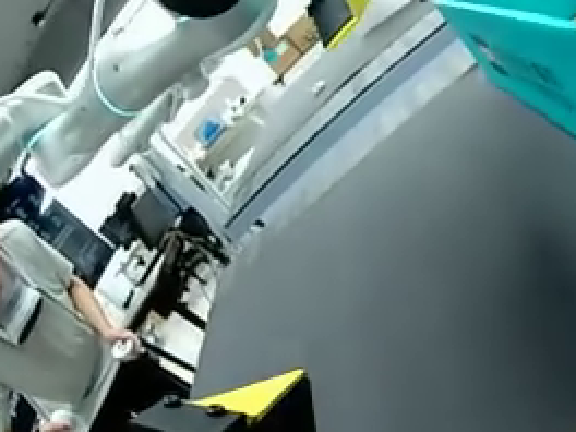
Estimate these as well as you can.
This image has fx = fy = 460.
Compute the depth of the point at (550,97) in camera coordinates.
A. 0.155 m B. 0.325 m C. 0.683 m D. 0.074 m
B
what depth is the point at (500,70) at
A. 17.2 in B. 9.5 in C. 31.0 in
A
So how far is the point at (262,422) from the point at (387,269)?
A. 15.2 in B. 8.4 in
A
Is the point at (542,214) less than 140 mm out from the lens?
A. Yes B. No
B
